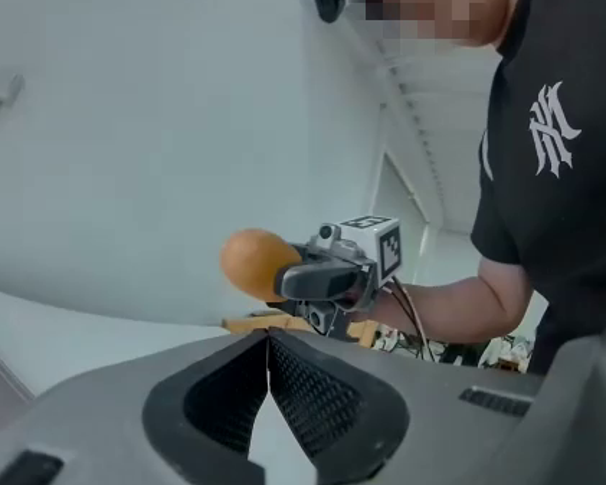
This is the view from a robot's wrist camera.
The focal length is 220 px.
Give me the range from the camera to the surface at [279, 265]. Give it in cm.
~19.1 cm
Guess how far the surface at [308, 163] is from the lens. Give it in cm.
~106.5 cm
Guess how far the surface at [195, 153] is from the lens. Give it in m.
~0.611 m
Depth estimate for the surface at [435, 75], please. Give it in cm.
~139.2 cm
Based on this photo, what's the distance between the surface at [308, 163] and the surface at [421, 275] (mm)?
~3921 mm
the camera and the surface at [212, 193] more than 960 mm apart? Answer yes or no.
no
